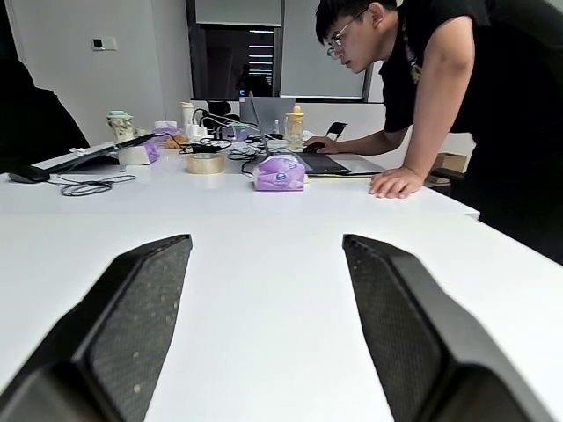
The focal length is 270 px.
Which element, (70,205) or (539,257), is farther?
(70,205)

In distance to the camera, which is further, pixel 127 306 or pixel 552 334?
pixel 552 334

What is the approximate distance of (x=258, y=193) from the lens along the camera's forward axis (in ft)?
2.055

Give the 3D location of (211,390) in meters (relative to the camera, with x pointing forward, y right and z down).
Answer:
(0.195, -0.045, 0.120)

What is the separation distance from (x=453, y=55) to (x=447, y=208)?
304 millimetres

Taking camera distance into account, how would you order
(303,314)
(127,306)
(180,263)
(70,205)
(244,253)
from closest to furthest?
(127,306), (180,263), (303,314), (244,253), (70,205)

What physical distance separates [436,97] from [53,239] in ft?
2.489

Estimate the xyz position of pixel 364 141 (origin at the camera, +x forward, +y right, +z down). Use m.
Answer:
(1.054, 0.359, -0.339)

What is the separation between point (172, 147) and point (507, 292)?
3.839 ft

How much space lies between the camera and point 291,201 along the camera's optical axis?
578 millimetres

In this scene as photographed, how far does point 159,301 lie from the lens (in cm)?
7.6

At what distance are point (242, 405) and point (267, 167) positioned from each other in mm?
522

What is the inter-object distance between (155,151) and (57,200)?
1.337ft

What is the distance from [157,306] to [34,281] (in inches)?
13.29

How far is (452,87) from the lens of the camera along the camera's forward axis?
1.815 feet

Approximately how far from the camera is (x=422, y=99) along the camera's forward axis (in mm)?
595

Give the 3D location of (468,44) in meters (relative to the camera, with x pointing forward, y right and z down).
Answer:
(0.524, 0.385, -0.361)

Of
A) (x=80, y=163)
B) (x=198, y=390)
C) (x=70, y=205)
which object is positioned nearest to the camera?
(x=198, y=390)

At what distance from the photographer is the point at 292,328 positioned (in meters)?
0.252

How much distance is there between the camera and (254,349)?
0.751 ft

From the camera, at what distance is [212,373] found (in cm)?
20.8

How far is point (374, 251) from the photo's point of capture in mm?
78

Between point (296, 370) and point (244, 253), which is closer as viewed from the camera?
point (296, 370)
